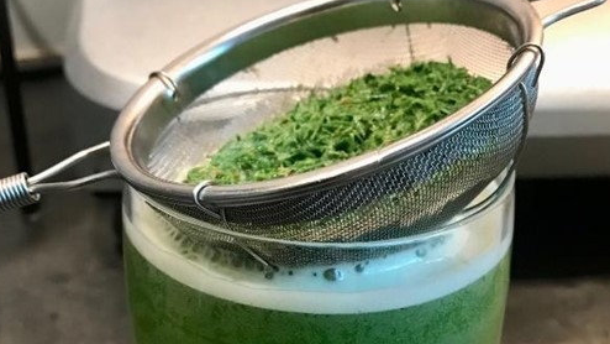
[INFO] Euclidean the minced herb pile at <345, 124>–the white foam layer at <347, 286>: 3.9 cm
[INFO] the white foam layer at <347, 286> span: 7.1 cm
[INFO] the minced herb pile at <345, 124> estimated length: 6.6 cm
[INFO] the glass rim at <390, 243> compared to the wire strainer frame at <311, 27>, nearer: the glass rim
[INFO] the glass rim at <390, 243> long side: 7.6 cm
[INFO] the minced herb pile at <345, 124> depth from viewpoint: 32.5 cm
